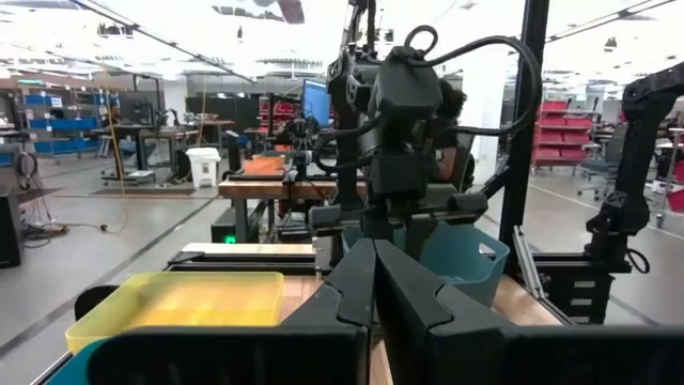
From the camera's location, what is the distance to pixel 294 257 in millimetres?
811

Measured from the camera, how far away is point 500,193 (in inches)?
29.14

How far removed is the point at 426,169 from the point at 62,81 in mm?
6512

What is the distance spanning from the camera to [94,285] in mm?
2451

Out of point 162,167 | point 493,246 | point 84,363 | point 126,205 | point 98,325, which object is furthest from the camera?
point 162,167

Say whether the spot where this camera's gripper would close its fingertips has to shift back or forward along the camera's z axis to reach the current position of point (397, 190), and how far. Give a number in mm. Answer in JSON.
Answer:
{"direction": "forward", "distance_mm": 217}

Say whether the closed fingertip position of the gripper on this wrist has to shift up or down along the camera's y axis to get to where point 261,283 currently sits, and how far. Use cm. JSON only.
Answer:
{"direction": "down", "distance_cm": 14.4}

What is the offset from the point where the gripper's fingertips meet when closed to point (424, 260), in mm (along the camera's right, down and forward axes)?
(159, 118, 619)

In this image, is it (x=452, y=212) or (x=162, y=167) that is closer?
(x=452, y=212)

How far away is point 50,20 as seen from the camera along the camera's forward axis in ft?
15.131

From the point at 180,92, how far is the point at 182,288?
5485 mm

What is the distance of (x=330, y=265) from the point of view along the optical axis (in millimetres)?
750

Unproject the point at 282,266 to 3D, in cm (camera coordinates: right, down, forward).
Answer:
(-13.4, 15.6, 75.7)

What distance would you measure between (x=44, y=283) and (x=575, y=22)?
21.753 ft

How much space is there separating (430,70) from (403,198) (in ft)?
0.418

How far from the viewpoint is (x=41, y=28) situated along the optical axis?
4.611 metres

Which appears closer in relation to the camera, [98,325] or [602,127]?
[98,325]

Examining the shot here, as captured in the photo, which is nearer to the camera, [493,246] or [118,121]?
[493,246]

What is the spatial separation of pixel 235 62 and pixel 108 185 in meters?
2.615

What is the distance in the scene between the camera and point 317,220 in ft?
1.199

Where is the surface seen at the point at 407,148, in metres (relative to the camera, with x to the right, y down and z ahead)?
(0.065, -0.049, 0.357)

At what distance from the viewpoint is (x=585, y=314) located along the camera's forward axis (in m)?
0.770

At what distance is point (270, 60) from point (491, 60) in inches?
121.50

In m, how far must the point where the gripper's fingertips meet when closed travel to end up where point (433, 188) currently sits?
0.260

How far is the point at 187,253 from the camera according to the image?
0.799 metres

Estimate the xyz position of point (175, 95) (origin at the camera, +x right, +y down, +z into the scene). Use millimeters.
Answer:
(-2605, -1540, 5324)

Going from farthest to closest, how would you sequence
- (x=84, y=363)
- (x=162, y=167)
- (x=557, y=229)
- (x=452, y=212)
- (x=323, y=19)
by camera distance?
(x=162, y=167), (x=323, y=19), (x=557, y=229), (x=84, y=363), (x=452, y=212)
